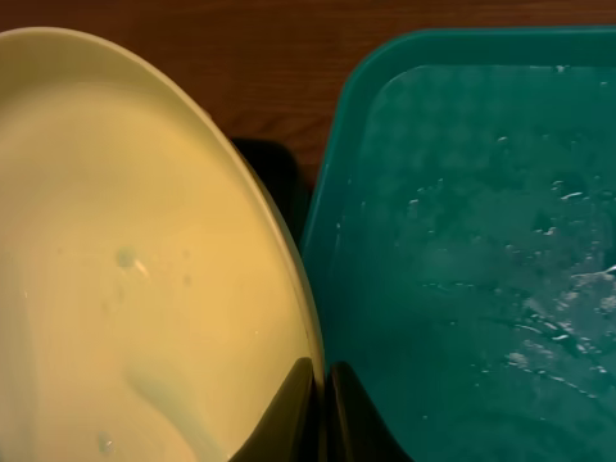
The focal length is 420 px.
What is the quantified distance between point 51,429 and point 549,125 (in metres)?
0.262

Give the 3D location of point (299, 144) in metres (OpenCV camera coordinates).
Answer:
(-0.005, -0.057, 0.274)

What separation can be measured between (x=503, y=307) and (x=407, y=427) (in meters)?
0.076

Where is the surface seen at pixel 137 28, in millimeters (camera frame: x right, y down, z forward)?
(-148, -176, 365)

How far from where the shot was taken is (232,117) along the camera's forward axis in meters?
0.300

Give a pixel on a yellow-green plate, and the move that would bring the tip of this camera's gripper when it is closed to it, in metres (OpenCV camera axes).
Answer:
[81, 257], offset (-0.080, -0.026, 0.049)

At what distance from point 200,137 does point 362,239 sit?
0.138m

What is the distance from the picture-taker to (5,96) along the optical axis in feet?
0.467

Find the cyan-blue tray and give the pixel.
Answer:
[479,257]

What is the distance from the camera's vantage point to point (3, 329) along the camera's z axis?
160 mm

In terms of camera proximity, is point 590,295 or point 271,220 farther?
point 590,295

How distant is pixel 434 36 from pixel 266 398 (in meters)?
0.223

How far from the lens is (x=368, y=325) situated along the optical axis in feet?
0.731

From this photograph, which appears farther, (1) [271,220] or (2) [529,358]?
(2) [529,358]

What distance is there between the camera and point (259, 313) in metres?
0.111

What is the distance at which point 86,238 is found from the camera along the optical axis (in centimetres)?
14.2

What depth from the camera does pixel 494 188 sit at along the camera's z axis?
21.8 cm

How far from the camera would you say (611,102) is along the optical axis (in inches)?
8.18

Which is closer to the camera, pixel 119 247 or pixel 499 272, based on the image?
pixel 119 247
